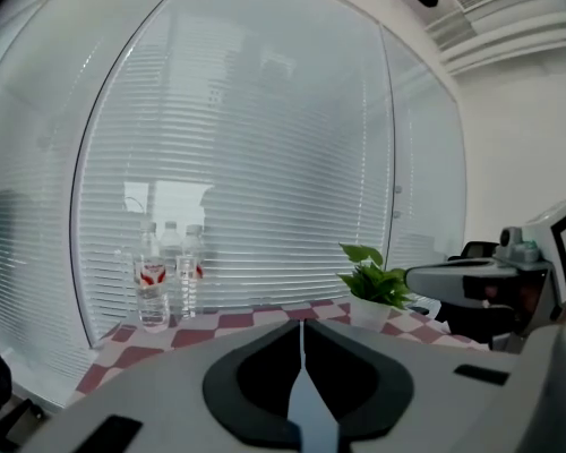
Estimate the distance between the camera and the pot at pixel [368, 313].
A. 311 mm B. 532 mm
A. 311 mm
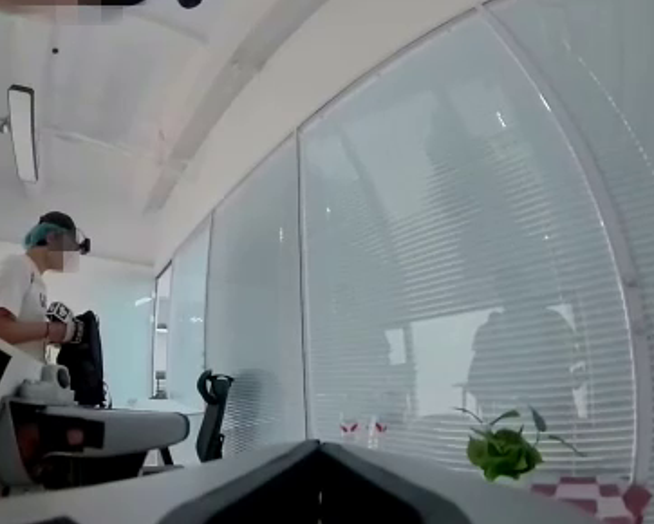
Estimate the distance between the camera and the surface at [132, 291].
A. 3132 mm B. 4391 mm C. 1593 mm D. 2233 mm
A. 3132 mm
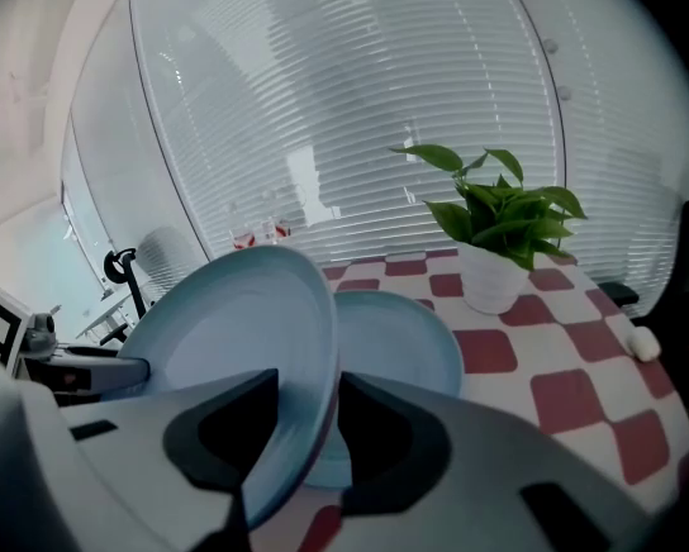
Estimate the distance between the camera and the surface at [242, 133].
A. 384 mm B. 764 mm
A. 384 mm
